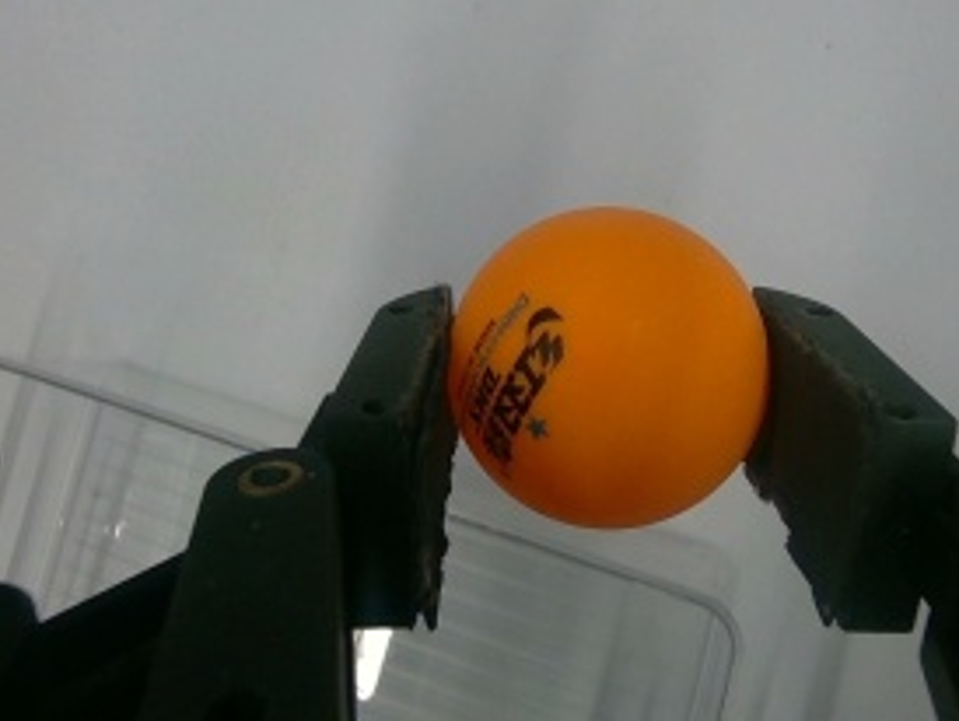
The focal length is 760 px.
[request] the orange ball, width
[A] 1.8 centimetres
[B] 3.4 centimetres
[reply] B
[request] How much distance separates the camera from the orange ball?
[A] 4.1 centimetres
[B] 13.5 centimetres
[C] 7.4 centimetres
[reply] C
